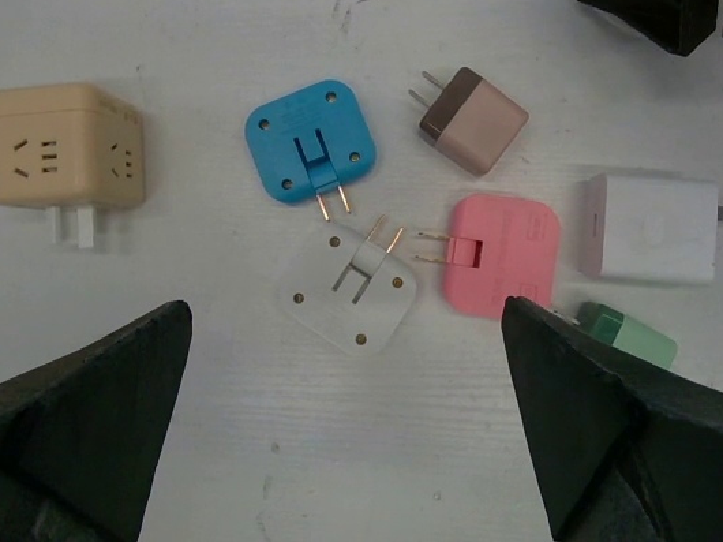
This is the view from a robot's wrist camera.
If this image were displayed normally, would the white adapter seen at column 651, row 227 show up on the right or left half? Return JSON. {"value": "right"}
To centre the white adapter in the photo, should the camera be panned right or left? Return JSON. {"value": "right"}
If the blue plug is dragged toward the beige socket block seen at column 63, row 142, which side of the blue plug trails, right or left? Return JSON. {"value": "right"}
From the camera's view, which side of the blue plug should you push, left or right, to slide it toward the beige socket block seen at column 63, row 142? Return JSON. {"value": "right"}
